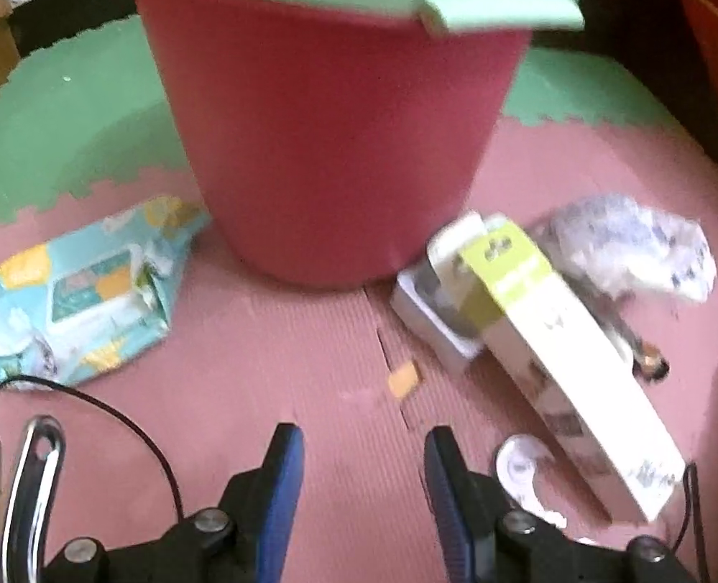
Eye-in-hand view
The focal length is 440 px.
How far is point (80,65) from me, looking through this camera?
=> Roughly 22 in.
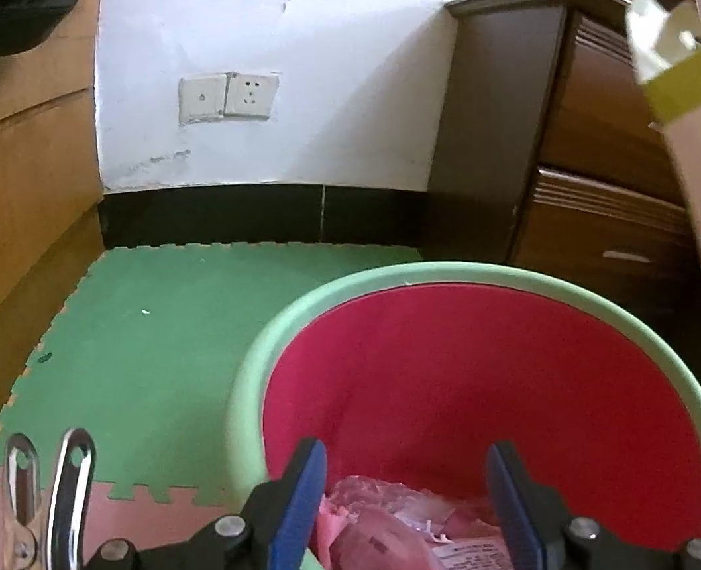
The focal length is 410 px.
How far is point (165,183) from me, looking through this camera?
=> Roughly 29 in.
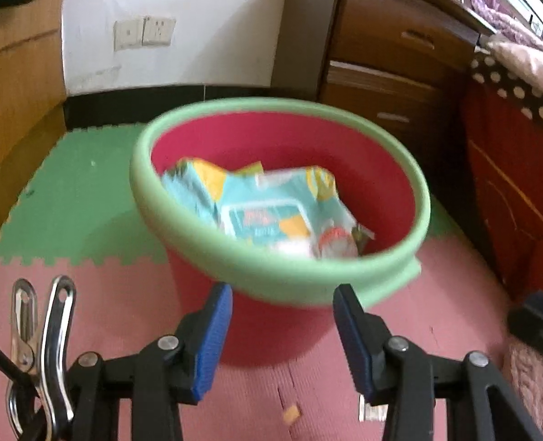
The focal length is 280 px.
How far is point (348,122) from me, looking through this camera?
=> Roughly 12 in.
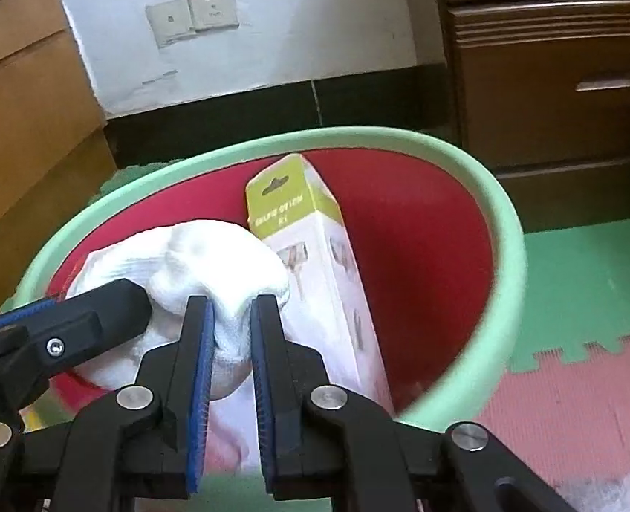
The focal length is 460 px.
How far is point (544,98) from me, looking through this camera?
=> Roughly 17 in.
